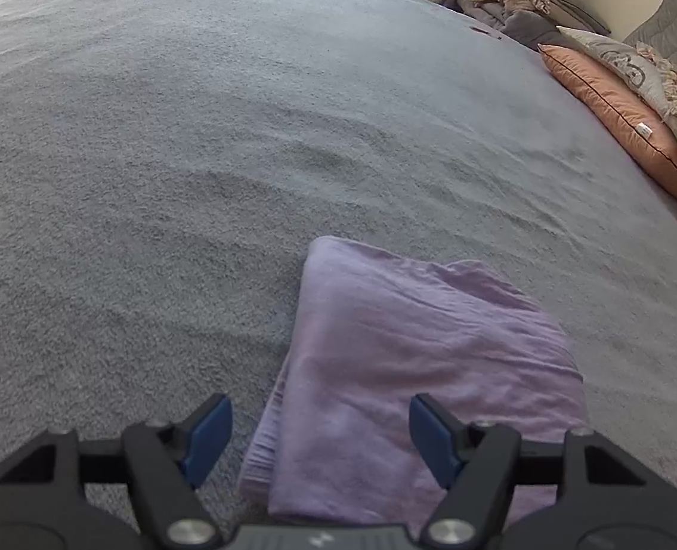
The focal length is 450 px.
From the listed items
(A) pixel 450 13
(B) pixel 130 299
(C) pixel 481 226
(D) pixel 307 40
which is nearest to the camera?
(B) pixel 130 299

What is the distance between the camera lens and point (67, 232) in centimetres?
20.8

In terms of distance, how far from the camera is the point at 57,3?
0.45m

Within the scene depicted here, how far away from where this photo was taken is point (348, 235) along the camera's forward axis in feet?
0.93

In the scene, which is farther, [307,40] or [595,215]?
[307,40]

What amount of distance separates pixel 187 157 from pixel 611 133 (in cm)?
98.3

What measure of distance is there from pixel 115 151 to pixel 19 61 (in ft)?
0.68

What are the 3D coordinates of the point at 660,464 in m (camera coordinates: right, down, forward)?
(0.233, 0.131, 0.235)

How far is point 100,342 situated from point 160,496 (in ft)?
0.44

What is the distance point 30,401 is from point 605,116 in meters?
1.14

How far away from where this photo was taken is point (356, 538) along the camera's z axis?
0.187 ft

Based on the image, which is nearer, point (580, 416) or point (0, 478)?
point (0, 478)

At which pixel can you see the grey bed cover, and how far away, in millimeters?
(146, 145), 281 millimeters

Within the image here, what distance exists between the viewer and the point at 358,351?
0.617 ft

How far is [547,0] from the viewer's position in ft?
4.81

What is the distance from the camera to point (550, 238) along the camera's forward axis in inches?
15.24

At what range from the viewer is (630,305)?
1.204 ft

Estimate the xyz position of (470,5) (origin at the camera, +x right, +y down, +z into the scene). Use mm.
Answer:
(660, -1331, 1837)
